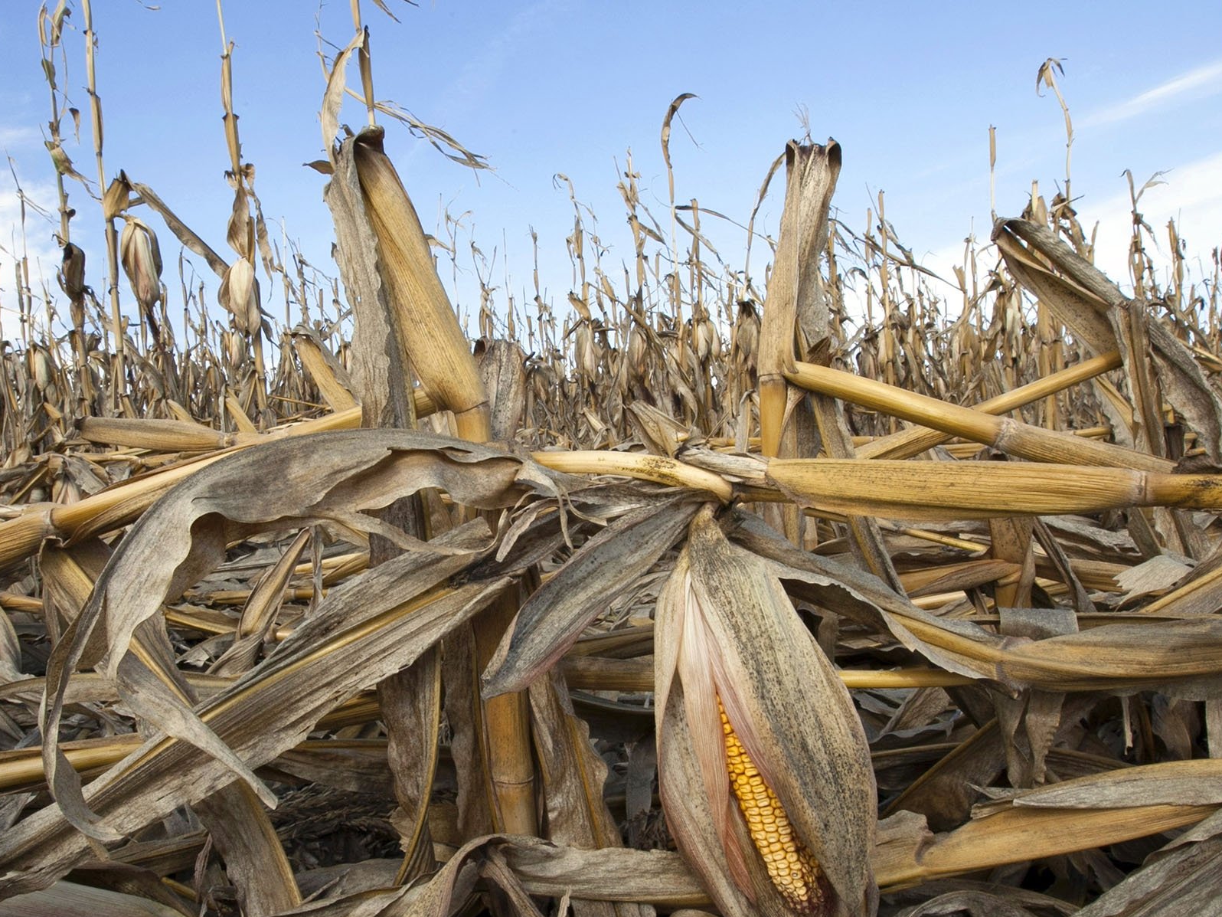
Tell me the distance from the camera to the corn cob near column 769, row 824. 0.555 m.
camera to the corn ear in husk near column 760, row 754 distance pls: 0.532 m.
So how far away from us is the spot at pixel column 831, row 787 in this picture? 0.534 m.
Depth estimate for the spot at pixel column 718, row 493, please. 0.570 m.
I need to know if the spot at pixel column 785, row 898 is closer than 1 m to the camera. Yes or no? Yes.
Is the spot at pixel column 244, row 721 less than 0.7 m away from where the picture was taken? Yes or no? Yes.
